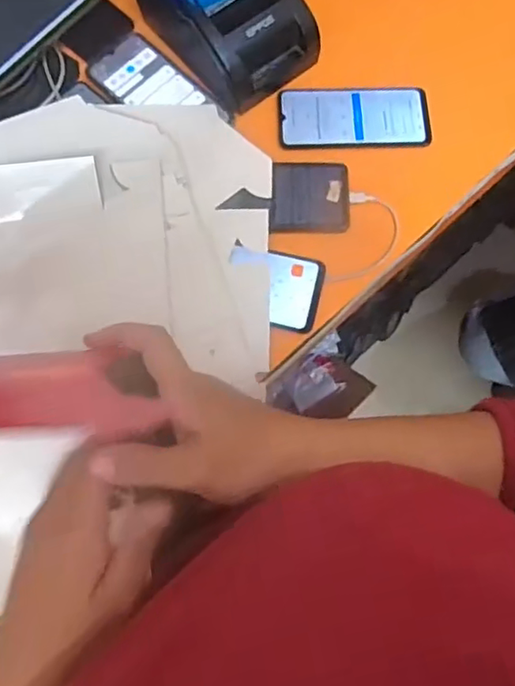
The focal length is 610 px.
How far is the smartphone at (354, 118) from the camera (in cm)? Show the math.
Edges: (279, 120), (428, 117)
Real size parallel to the image plane ≈ 16.6 cm
Apparent size = √((428 − 279)² + (120 − 117)²) = 149 px
Distance = focal length × real size / apparent size = 610 × 16.6 / 149 = 68.0 cm
